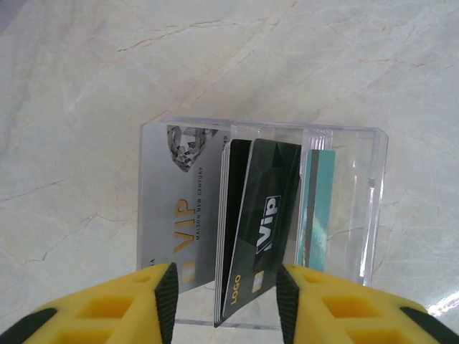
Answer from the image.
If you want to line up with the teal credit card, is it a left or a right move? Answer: right
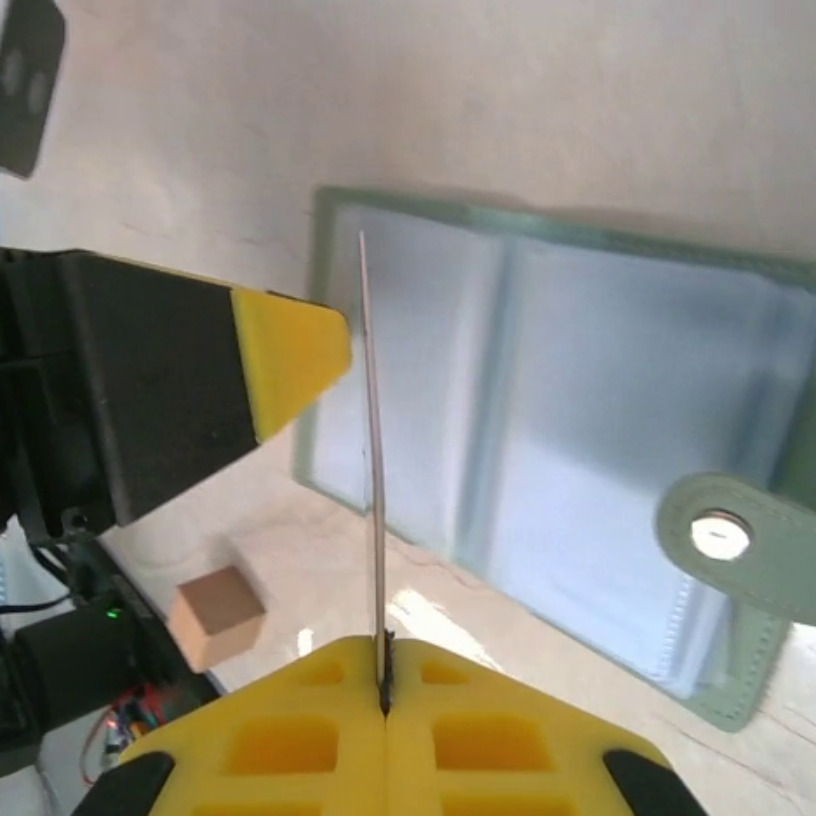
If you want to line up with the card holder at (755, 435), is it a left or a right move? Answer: right
